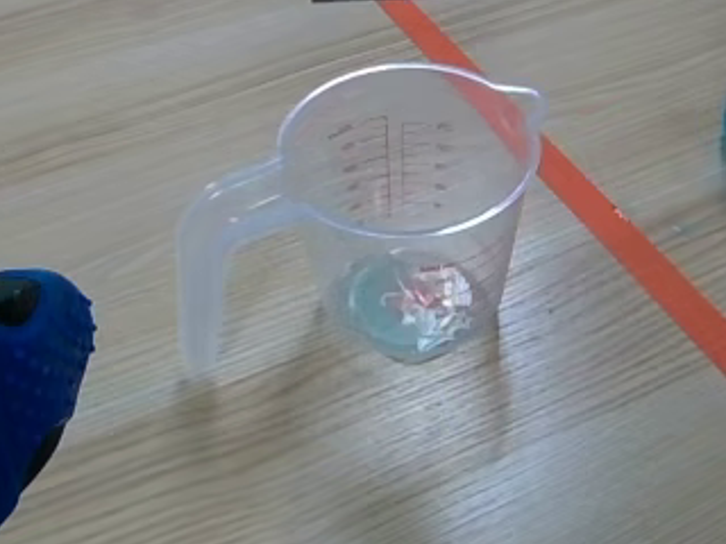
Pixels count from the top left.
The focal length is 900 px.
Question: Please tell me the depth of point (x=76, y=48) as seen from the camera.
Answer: Roughly 0.520 m.

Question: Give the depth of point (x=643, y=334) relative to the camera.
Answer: Estimated at 0.365 m.

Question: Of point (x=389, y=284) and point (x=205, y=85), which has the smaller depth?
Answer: Should be point (x=389, y=284).

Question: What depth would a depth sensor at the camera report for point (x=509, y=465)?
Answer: Depth: 0.326 m.

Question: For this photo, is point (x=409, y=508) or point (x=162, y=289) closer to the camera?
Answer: Point (x=409, y=508) is nearer.

